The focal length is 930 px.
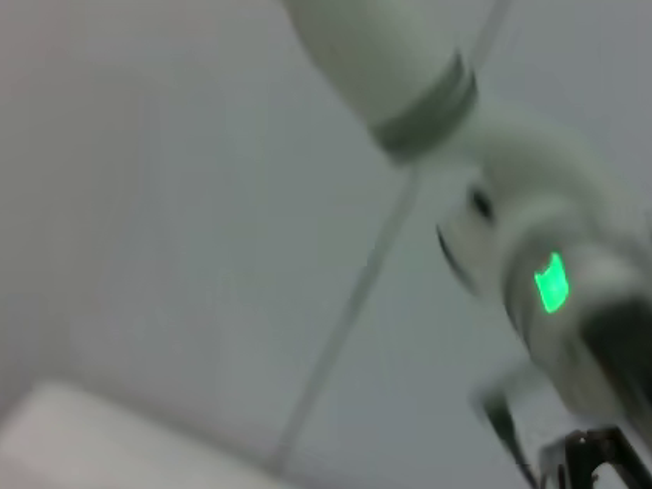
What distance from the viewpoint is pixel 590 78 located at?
737 mm

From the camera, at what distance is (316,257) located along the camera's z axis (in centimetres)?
74.6

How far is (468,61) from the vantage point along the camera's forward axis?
0.726 m

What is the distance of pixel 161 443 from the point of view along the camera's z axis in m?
0.731

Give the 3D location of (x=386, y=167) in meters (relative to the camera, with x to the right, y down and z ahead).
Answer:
(0.048, -0.061, 0.737)

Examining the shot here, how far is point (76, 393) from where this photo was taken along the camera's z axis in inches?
28.95

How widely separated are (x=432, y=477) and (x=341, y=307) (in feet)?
0.551

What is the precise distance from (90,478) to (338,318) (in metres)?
0.228

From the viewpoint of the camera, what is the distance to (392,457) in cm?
78.0

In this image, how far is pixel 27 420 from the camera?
2.171ft

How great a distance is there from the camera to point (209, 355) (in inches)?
29.64

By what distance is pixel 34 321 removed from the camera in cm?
73.9

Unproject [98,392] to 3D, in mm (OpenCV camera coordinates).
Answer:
(-178, 116, 751)

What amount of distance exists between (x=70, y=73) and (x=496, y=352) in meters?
0.400

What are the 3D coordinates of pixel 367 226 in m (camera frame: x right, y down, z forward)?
(0.033, -0.014, 0.745)

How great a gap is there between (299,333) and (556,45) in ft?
1.004

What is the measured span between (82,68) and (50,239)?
0.131m

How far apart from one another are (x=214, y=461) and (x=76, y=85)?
12.15 inches
